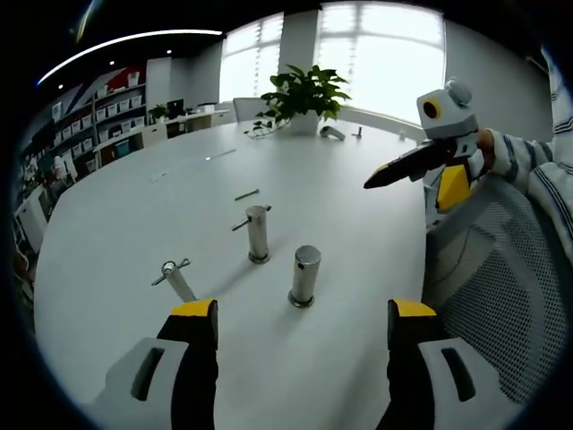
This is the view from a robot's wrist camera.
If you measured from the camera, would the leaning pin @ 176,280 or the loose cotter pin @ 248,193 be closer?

leaning pin

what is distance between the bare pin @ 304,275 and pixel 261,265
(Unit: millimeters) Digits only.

82

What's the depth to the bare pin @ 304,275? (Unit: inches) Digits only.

6

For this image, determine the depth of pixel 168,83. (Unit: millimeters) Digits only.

3027

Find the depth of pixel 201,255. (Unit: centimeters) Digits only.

21

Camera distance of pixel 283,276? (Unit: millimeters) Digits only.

201

